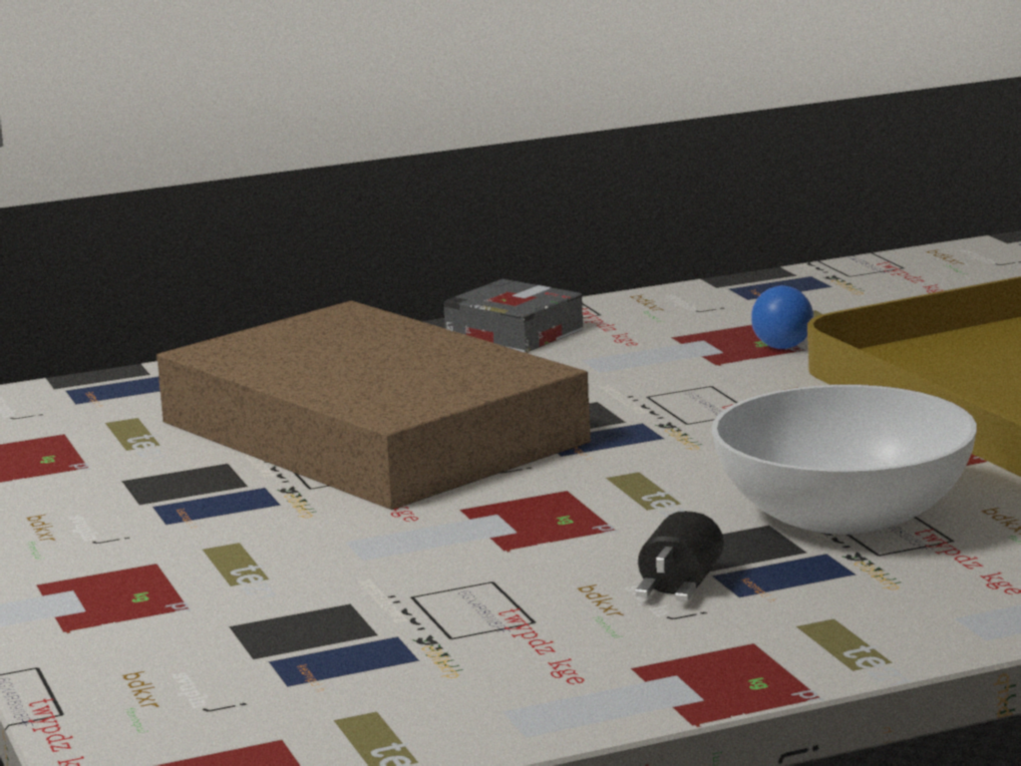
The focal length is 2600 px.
Question: Need depth of the surface at 579,583 from the camera. Round it.
Answer: approximately 140 cm

Question: How far does the box at 515,314 lie from the point of view of this shot? Round it.
Answer: approximately 179 cm

Question: Determine whether the charger at 679,555 is positioned at a distance of less than 70 cm from the camera.
Answer: nope

Question: Report the depth value at the bowl at 844,443. Round it.
Answer: approximately 153 cm

Question: Please estimate how far the box at 515,314 lies from the charger at 679,555. Round it.
Answer: approximately 45 cm

